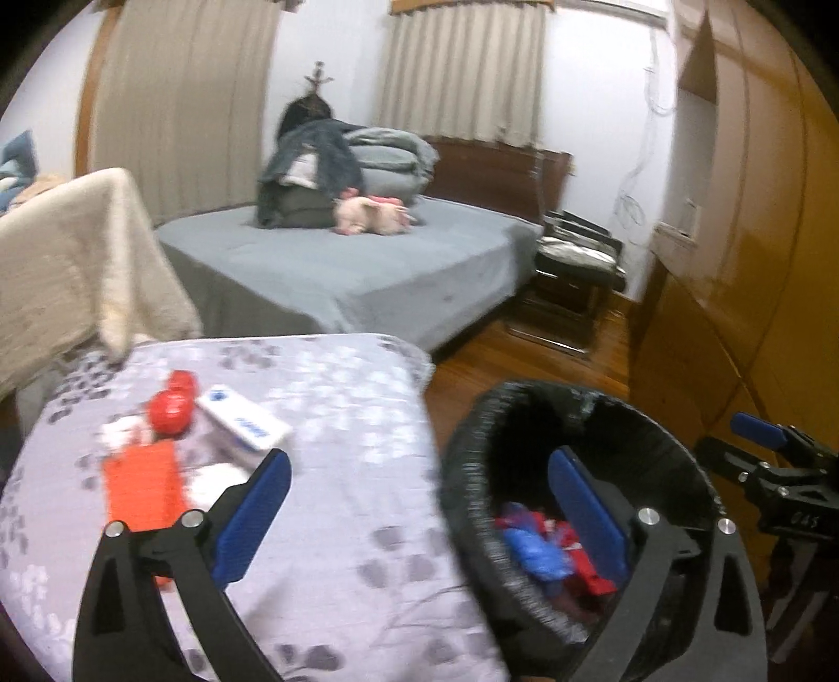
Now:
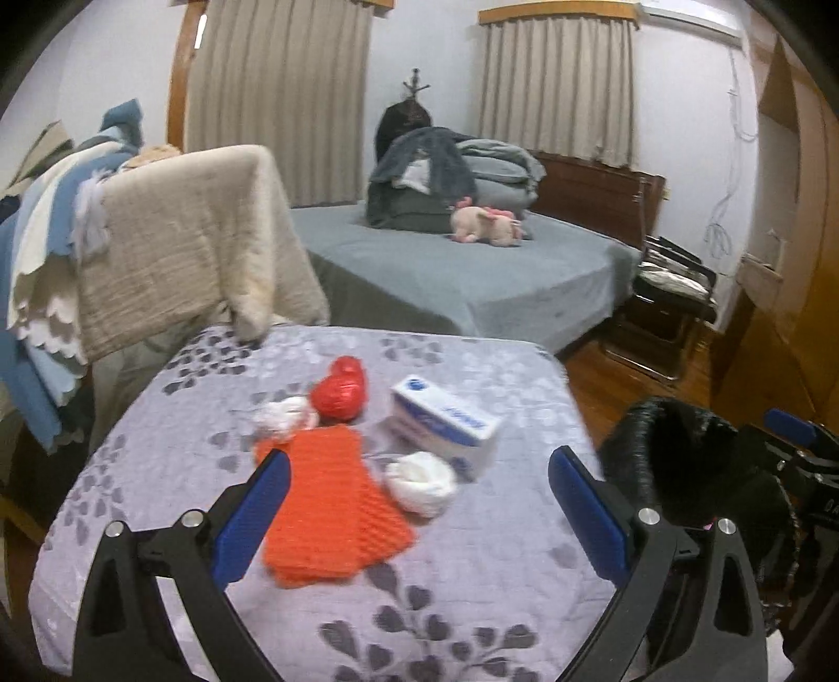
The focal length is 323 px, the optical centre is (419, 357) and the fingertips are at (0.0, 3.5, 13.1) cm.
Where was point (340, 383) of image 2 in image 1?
[168, 399]
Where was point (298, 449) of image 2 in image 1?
[128, 467]
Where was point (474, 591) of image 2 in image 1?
[275, 606]
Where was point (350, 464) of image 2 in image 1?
[166, 479]
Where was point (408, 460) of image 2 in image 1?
[203, 472]
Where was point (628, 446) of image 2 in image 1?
[466, 442]
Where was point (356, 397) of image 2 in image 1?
[184, 411]
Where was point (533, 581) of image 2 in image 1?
[338, 599]
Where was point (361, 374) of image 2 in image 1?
[190, 388]
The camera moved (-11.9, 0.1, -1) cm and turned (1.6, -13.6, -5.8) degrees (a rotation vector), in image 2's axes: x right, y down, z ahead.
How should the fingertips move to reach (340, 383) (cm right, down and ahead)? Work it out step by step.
In image 1: (168, 399)
Lens distortion: too large to triangulate
Depth ≈ 31.9 cm
Right of the camera ≈ -8.0 cm
Down from the camera ≈ 2.6 cm
From the fingertips = (right, down, depth) − fingertips = (-8.0, 2.6, 31.9) − (0.0, 3.5, 13.1) = (-8.0, -0.9, 18.8) cm
Between the fingers? no
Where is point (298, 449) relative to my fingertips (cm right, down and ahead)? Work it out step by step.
In image 1: (128, 467)
Lens distortion: too large to triangulate
Depth ≈ 25.9 cm
Right of the camera ≈ -10.6 cm
Down from the camera ≈ 8.0 cm
From the fingertips = (right, down, depth) − fingertips = (-10.6, 8.0, 25.9) − (0.0, 3.5, 13.1) = (-10.6, 4.5, 12.8) cm
Between the fingers? no
